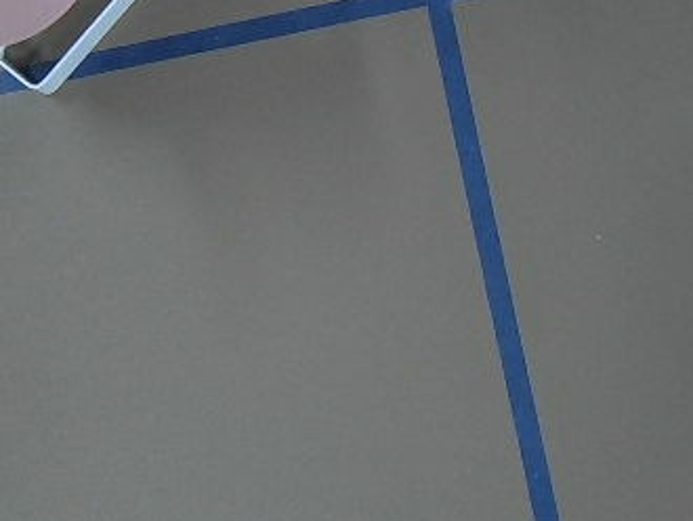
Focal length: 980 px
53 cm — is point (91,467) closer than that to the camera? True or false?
true
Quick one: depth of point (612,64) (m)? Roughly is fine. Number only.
0.40
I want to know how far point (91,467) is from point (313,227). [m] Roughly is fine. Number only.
0.13
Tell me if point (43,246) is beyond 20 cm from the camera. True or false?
true
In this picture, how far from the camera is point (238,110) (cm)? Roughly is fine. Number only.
41
